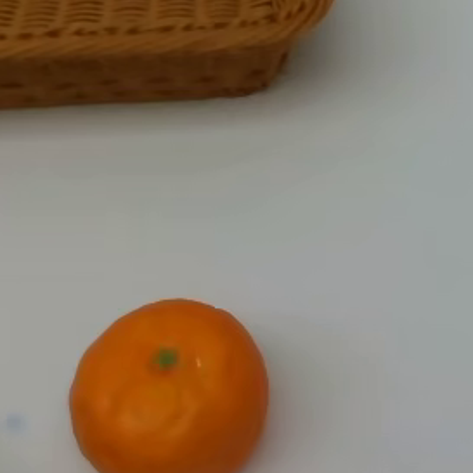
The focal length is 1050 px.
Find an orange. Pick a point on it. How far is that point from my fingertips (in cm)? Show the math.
Where the fingertips would meet: at (351, 434), depth ≈ 12.0 cm
Orange: at (168, 397), depth ≈ 37.1 cm
Forward = object depth - fingertip depth = 37.1 - 12.0 = 25.1 cm
Right of the fingertips ≈ -5.9 cm
Down from the fingertips ≈ 4.9 cm
Straight-line distance = √(forward² + right² + down²) = √(25.1² + (-5.9)² + 4.9²) = 26.2 cm
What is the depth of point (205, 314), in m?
0.399
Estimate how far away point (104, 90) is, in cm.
53.7
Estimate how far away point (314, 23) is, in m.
0.500
